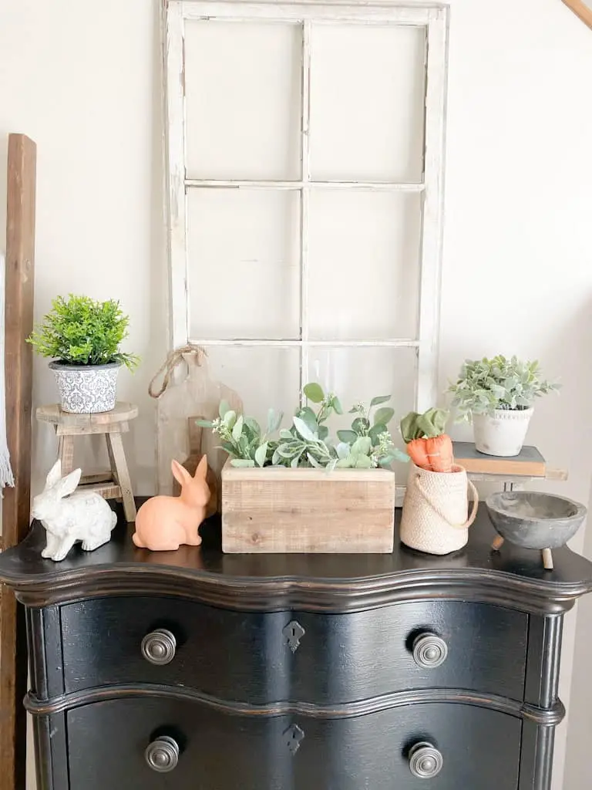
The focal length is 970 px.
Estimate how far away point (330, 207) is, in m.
1.930
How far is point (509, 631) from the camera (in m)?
1.644
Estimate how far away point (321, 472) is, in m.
1.666
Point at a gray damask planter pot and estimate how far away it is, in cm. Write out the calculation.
Position in the image: (87, 387)
Edge pixels: (58, 383), (116, 390)
Span in pixels = √((116 - 58)² + (390 - 383)²) = 58 px
Physical span ≈ 10.4 cm
Depth = focal length × physical span / span in pixels = 970 × 10.4 / 58 = 173.9 cm
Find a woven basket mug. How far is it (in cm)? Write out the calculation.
Position in the image: (437, 511)
Edge pixels: (428, 553), (455, 464)
Span in pixels = √((455 - 428)² + (553 - 464)²) = 93 px
Physical span ≈ 15.9 cm
Depth = focal length × physical span / span in pixels = 970 × 15.9 / 93 = 165.8 cm
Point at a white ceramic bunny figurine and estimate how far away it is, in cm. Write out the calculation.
Position in the image: (71, 515)
Edge pixels: (47, 474), (92, 550)
Span in pixels = √((92 - 47)² + (550 - 474)²) = 88 px
Physical span ≈ 14.8 cm
Depth = focal length × physical span / span in pixels = 970 × 14.8 / 88 = 163.1 cm
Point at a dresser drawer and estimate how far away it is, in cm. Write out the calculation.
Position in the image: (294, 648)
Edge pixels: (64, 645), (525, 654)
Span in pixels = √((525 - 64)² + (654 - 645)²) = 461 px
Physical span ≈ 77.7 cm
Depth = focal length × physical span / span in pixels = 970 × 77.7 / 461 = 163.5 cm
